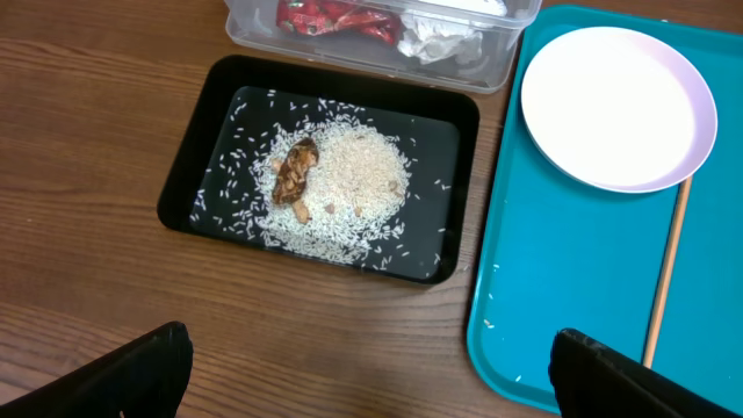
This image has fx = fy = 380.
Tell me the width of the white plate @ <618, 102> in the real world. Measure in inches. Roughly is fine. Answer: 7in
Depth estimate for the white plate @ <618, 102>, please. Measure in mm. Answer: 386mm
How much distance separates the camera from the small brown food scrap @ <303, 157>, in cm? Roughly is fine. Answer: 37cm
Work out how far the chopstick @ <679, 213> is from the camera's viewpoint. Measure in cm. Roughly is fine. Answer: 36cm
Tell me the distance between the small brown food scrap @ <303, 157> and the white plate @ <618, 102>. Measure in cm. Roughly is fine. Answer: 33cm
